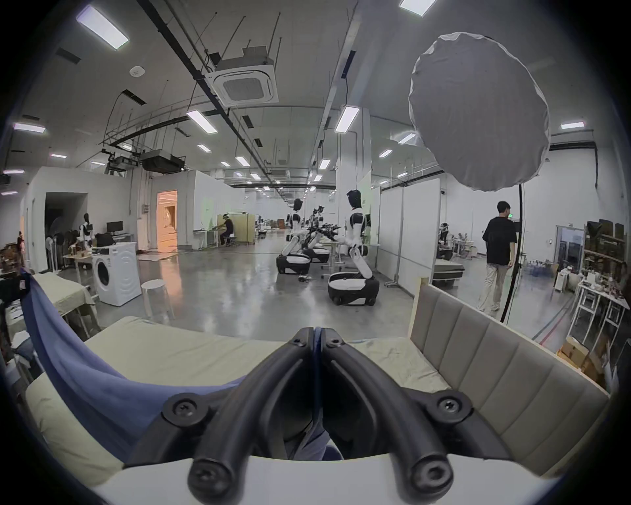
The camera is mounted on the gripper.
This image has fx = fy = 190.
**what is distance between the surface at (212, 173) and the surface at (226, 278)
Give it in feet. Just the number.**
20.5

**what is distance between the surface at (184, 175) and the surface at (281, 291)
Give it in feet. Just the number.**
21.3

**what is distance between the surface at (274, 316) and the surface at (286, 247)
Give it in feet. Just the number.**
6.5

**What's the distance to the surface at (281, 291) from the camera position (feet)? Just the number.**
10.0

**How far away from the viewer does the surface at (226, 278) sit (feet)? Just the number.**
11.6

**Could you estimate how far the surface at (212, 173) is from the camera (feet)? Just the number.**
23.8

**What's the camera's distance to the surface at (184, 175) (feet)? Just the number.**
19.0

